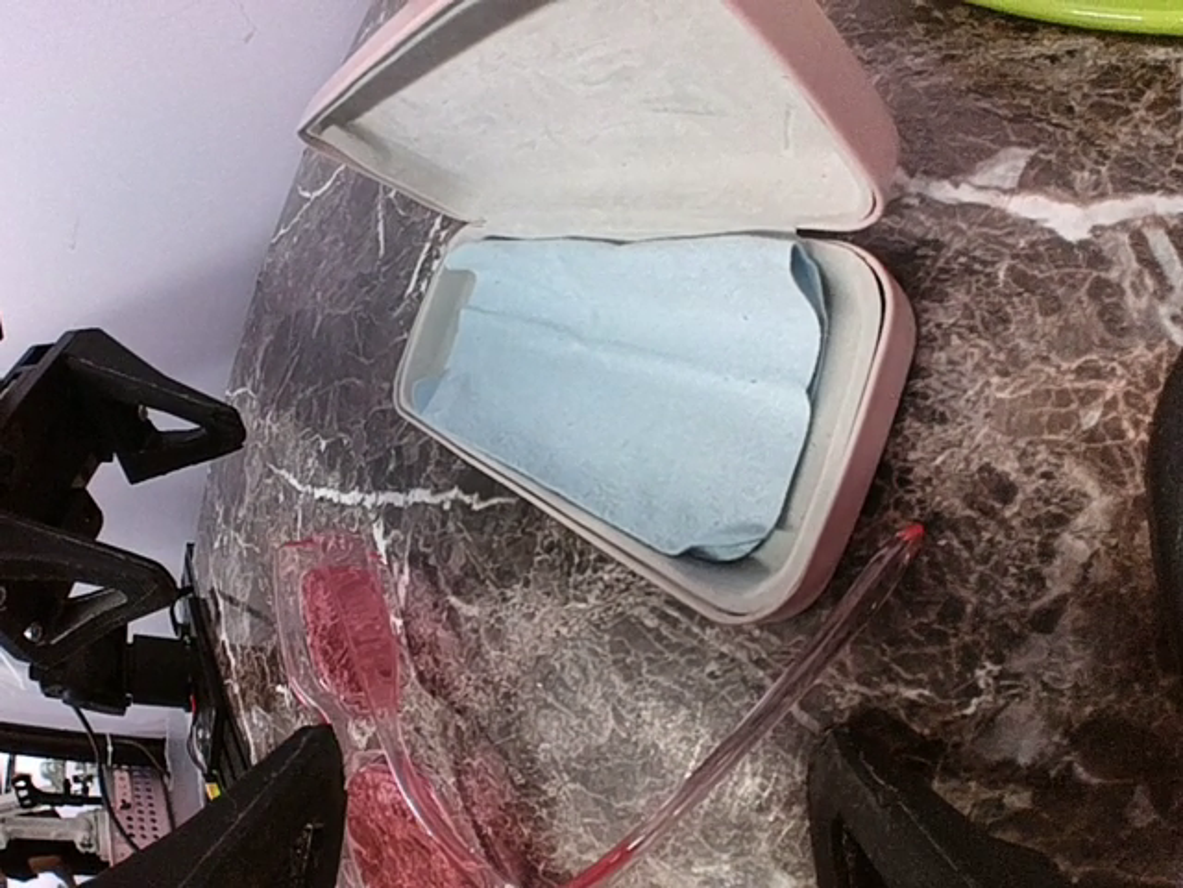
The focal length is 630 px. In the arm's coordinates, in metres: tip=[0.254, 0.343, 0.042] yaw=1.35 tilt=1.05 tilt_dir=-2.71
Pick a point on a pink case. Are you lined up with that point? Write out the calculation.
Pink case: at (403, 115)
Going straight down, the gripper lands at: (702, 741)
Offset right in the picture ≈ -0.040 m
Offset up in the picture ≈ 0.153 m
Picture right, in the arm's axes = (cos(yaw), sin(yaw)) = (cos(1.35), sin(1.35)) = (0.219, 0.976)
Picture up, in the arm's axes = (-sin(yaw), cos(yaw)) = (-0.976, 0.219)
Move = offset right × picture right + offset up × picture up = -0.040 × (0.219, 0.976) + 0.153 × (-0.976, 0.219) = (-0.158, -0.006) m
Goal = tip + move = (0.254, 0.343) + (-0.158, -0.006) = (0.096, 0.337) m
Distance to move = √((-0.158)² + (-0.006)²) = 0.158 m
Lined up (within 0.02 m)? 0.158 ≥ 0.02, so no
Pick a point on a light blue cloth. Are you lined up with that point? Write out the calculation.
Light blue cloth: at (631, 374)
Going straight down, the gripper lands at: (702, 741)
Offset right in the picture ≈ -0.012 m
Offset up in the picture ≈ 0.080 m
Picture right, in the arm's axes = (cos(yaw), sin(yaw)) = (cos(1.35), sin(1.35)) = (0.219, 0.976)
Picture up, in the arm's axes = (-sin(yaw), cos(yaw)) = (-0.976, 0.219)
Move = offset right × picture right + offset up × picture up = -0.012 × (0.219, 0.976) + 0.080 × (-0.976, 0.219) = (-0.081, 0.006) m
Goal = tip + move = (0.254, 0.343) + (-0.081, 0.006) = (0.173, 0.349) m
Distance to move = √((-0.081)² + 0.006²) = 0.081 m
Lined up (within 0.02 m)? 0.081 ≥ 0.02, so no
